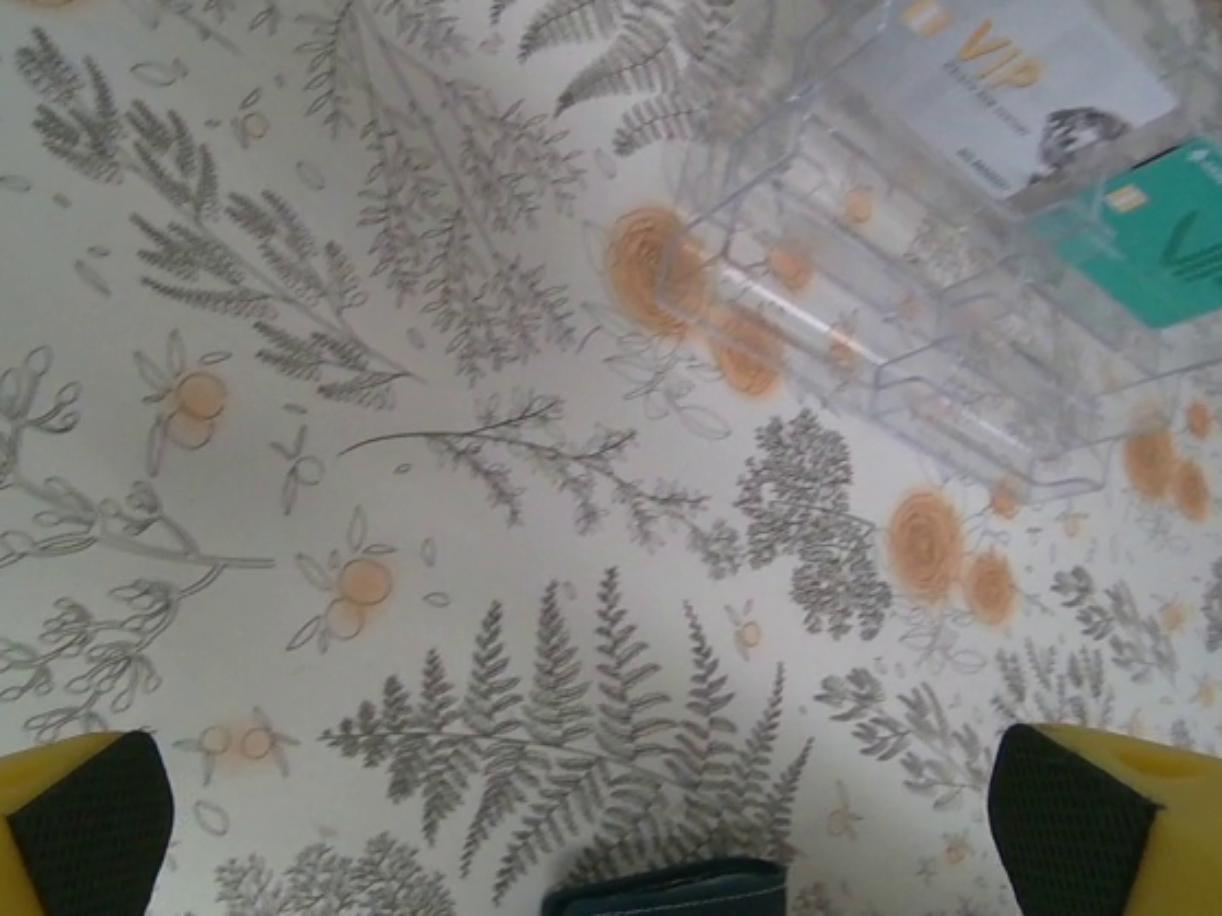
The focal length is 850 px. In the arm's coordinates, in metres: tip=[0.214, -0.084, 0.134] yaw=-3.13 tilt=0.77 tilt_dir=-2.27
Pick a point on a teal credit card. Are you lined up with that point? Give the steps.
Teal credit card: pixel (1168, 248)
Where the gripper would land if lowered straight down: (292, 658)
Offset right in the image ≈ 0.262 m
Offset up in the image ≈ 0.119 m
Image right, in the arm's axes = (cos(yaw), sin(yaw)) = (cos(-3.13), sin(-3.13)) = (-1.000, -0.012)
Image up, in the arm's axes = (-sin(yaw), cos(yaw)) = (0.012, -1.000)
Move = offset right × image right + offset up × image up = 0.262 × (-1.000, -0.012) + 0.119 × (0.012, -1.000) = (-0.261, -0.122) m
Target = tip + move = (0.214, -0.084) + (-0.261, -0.122) = (-0.047, -0.206) m
Distance to move = √((-0.261)² + (-0.122)²) = 0.288 m
Lined up (within 0.02 m)? 0.288 ≥ 0.02, so no
